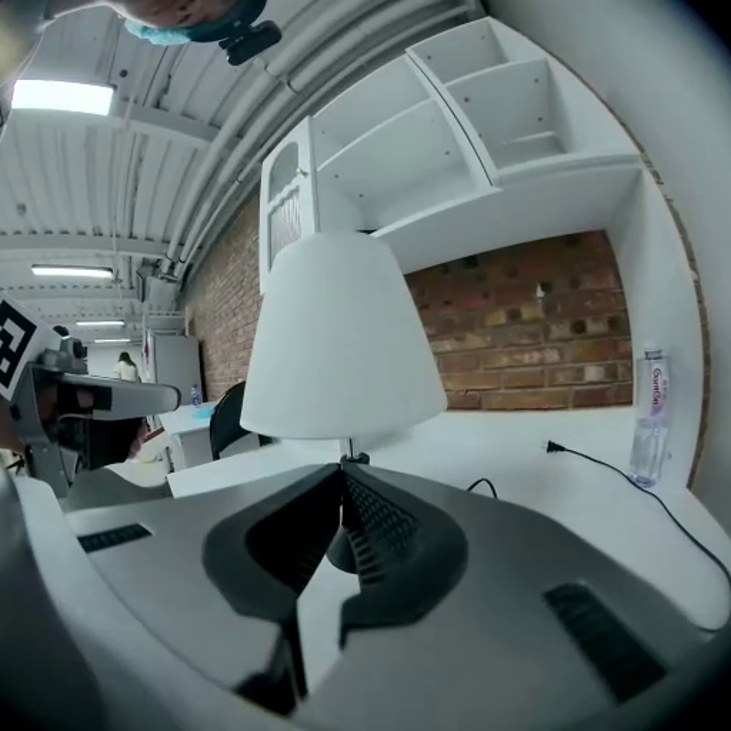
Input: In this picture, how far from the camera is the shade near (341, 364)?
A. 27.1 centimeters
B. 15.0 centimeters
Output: B. 15.0 centimeters
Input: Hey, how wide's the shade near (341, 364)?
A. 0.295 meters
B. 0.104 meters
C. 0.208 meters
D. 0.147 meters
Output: D. 0.147 meters
